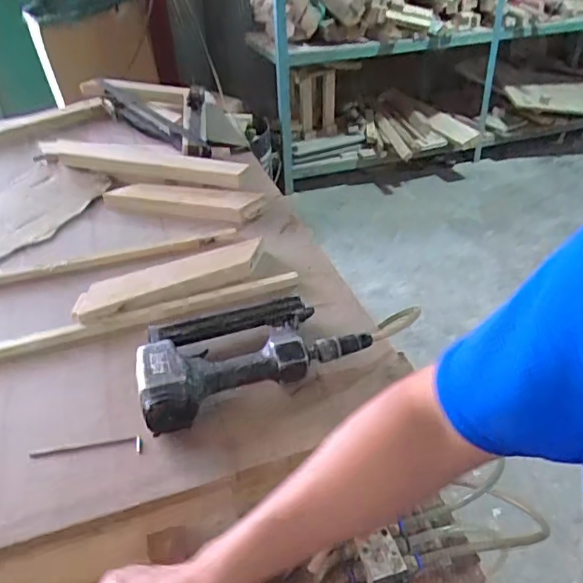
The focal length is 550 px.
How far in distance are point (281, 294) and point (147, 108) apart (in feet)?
2.732

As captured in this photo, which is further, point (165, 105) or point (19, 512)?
point (165, 105)

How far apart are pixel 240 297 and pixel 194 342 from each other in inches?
4.93

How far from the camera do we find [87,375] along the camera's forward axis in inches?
27.29

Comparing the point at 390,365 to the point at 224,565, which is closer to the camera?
the point at 224,565

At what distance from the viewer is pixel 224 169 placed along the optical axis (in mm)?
1030

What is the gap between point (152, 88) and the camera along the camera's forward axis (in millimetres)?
1414

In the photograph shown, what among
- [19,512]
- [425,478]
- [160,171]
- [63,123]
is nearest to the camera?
[425,478]

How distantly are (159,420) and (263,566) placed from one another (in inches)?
8.39

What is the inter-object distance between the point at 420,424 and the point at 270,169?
234.8cm

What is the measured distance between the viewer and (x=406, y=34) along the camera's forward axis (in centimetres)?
236.5

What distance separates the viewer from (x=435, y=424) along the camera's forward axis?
400 millimetres

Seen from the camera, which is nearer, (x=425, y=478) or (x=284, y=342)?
(x=425, y=478)

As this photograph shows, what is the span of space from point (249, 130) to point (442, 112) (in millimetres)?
972

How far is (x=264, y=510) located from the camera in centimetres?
42.9

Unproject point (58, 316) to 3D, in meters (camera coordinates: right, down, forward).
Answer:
(-0.354, 0.038, 0.833)

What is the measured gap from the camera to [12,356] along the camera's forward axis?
0.725 m

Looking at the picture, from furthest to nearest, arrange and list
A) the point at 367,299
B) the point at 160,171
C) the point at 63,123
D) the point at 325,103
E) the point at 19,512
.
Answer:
the point at 325,103 → the point at 367,299 → the point at 63,123 → the point at 160,171 → the point at 19,512

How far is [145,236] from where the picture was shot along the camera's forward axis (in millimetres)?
996

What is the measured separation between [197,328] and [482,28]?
2456 mm

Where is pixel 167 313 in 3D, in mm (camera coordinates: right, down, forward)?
(-173, 31, 768)

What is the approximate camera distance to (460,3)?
2.448 meters

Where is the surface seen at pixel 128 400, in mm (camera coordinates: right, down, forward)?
(-196, 131, 660)
